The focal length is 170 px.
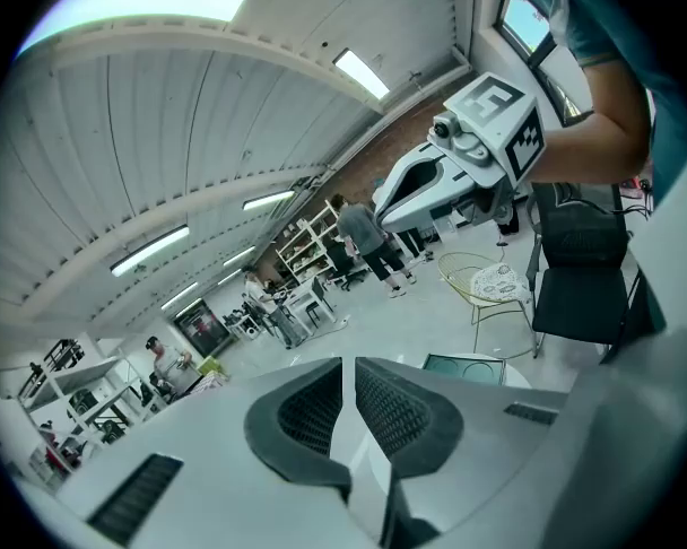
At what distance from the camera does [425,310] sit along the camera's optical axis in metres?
1.973

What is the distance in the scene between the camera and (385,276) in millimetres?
2709

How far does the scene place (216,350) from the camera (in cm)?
569.0

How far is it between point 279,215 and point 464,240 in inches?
192.17

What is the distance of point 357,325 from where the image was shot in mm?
2607

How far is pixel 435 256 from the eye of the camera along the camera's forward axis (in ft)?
9.862

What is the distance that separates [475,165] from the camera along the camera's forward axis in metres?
0.118

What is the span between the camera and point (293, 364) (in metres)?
2.638

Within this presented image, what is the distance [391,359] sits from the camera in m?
1.623

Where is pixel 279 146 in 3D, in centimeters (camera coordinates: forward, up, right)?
(236.4, 213.0, -106.5)

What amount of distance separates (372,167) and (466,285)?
3327 mm

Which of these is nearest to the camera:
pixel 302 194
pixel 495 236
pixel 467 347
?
pixel 467 347

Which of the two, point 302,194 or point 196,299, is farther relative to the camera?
point 196,299

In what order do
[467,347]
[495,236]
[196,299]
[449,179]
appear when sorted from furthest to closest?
[196,299] → [495,236] → [467,347] → [449,179]

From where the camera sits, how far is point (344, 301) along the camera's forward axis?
383.8 centimetres

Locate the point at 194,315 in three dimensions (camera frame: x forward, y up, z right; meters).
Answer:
(5.403, -1.604, -5.822)

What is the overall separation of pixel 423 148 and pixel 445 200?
81 mm

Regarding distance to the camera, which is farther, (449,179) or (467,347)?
(467,347)

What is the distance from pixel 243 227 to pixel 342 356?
14.445 ft

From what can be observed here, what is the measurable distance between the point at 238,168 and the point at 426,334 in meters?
3.499

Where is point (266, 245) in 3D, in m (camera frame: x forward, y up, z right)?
(6.063, 1.082, -2.897)

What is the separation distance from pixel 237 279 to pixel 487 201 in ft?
23.072

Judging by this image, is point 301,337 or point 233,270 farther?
point 233,270
